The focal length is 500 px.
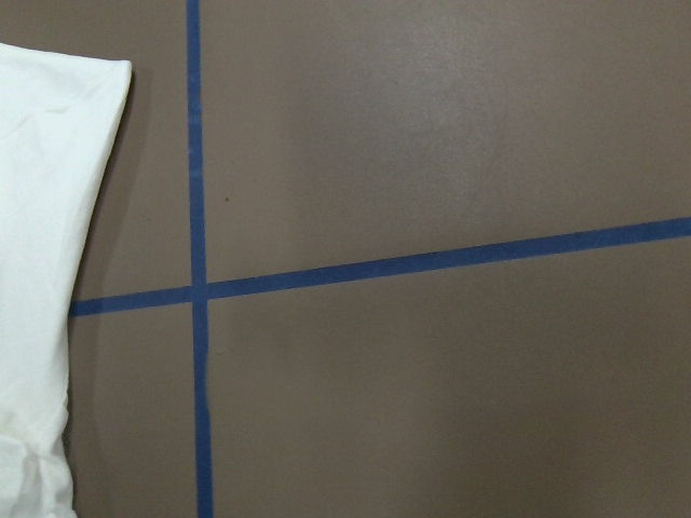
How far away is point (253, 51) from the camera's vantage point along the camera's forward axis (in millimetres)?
334

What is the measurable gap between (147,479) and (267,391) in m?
0.087

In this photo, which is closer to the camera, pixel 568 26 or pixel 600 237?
pixel 600 237

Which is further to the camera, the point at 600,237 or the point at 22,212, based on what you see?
the point at 22,212

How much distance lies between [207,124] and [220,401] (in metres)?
0.177

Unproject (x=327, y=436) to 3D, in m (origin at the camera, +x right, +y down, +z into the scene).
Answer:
(-0.011, 0.098, 0.274)

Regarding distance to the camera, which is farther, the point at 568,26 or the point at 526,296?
the point at 568,26

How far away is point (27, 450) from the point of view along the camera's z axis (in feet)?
0.937

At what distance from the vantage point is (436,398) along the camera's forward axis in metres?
0.267

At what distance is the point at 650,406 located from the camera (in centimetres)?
24.7

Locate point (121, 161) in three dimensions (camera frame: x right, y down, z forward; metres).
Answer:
(-0.152, -0.065, 0.336)

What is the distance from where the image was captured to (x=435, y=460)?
26.1 cm

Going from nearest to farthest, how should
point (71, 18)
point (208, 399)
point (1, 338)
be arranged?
point (208, 399) → point (1, 338) → point (71, 18)

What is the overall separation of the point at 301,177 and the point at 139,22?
177mm

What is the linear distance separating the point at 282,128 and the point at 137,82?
0.116 metres

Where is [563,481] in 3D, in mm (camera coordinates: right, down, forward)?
(108, 112, 248)

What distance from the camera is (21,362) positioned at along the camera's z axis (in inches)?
12.27

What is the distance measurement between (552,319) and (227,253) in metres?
0.191

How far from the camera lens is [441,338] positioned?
0.273m

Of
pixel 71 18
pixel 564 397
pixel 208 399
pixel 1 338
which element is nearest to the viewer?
pixel 564 397

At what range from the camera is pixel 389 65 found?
1.023ft

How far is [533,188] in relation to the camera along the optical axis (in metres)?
0.279

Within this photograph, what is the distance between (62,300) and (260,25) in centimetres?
22.2
